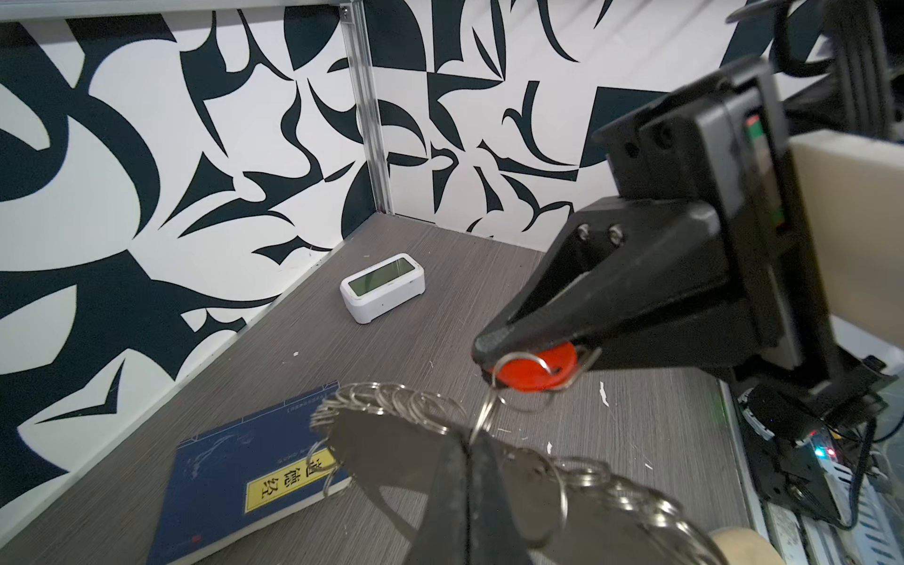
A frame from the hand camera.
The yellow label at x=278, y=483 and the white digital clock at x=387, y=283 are 0.283 meters apart.
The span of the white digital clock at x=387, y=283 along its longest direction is 0.139 meters.
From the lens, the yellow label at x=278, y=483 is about 0.344 meters away.
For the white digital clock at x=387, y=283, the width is 0.080 meters.
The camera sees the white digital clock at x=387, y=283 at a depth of 0.533 meters.
